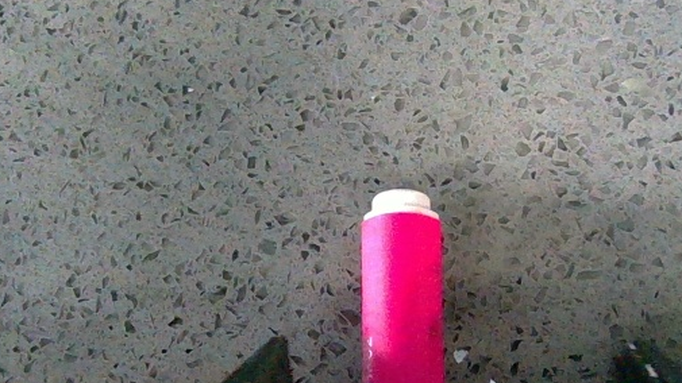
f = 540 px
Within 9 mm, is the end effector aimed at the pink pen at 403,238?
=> No.
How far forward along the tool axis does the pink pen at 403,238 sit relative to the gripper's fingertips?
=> 0.009 m.
